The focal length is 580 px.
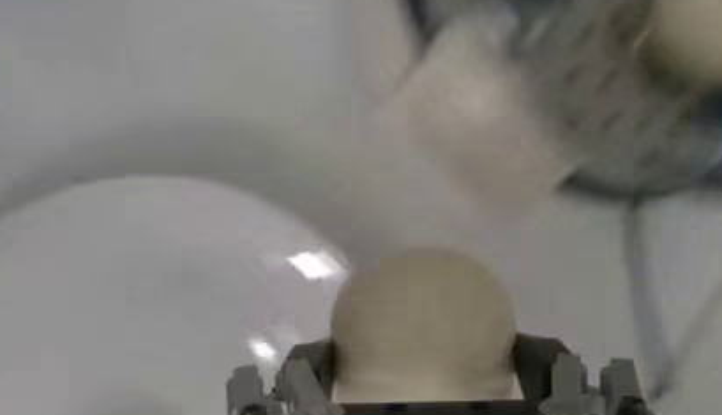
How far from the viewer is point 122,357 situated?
396 mm

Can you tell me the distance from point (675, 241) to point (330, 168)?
0.321 metres

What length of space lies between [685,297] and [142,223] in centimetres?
46.1

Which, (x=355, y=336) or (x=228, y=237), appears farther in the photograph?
(x=228, y=237)

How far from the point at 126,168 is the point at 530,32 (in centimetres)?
26.9

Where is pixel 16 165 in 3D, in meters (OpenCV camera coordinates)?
(-0.215, -0.026, 0.383)

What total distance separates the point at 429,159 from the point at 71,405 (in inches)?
11.70

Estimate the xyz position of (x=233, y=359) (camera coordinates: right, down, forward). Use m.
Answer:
(-0.088, 0.106, 0.411)

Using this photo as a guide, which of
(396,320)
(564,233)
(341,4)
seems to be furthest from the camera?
(564,233)

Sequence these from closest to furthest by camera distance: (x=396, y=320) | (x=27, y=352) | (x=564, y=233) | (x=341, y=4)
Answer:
(x=396, y=320)
(x=27, y=352)
(x=341, y=4)
(x=564, y=233)

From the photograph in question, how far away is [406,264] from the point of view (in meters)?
0.240

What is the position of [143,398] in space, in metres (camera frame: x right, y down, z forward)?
(-0.145, 0.128, 0.400)

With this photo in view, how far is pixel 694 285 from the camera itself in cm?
51.0

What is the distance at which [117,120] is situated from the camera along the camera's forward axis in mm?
395

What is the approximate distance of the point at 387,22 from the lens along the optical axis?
434mm

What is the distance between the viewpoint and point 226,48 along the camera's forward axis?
40.9cm

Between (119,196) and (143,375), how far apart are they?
0.399ft

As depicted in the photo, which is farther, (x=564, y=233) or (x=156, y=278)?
(x=564, y=233)

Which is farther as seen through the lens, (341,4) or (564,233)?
(564,233)

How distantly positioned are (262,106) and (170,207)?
9.4 cm

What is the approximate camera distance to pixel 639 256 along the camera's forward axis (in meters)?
0.495

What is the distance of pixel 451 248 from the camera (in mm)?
452

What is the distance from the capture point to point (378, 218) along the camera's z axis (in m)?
0.438
